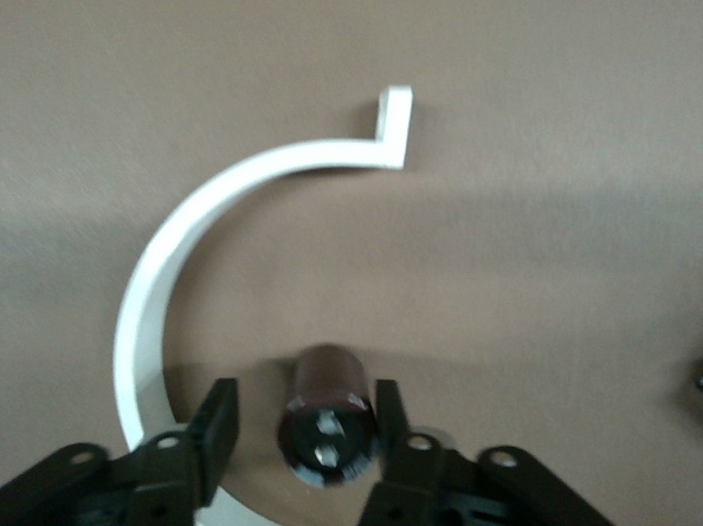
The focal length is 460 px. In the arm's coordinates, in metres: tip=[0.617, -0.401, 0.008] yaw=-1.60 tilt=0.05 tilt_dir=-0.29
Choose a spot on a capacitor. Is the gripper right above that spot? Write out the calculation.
Capacitor: at (328, 413)
Going straight down, the gripper lands at: (305, 420)
Offset right in the picture ≈ 0.009 m
Offset up in the picture ≈ 0.016 m
Picture right, in the arm's axes = (cos(yaw), sin(yaw)) = (cos(-1.60), sin(-1.60)) = (-0.029, -1.000)
Picture up, in the arm's axes = (-sin(yaw), cos(yaw)) = (1.000, -0.029)
Move = offset right · picture right + offset up · picture up = 0.009 · (-0.029, -1.000) + 0.016 · (1.000, -0.029) = (0.016, -0.009) m
Goal = tip + move = (0.617, -0.401) + (0.016, -0.009) = (0.633, -0.410) m
Length of the move = √(0.016² + (-0.009)²) = 0.018 m
Lined up (within 0.02 m)? 0.018 < 0.02, so yes
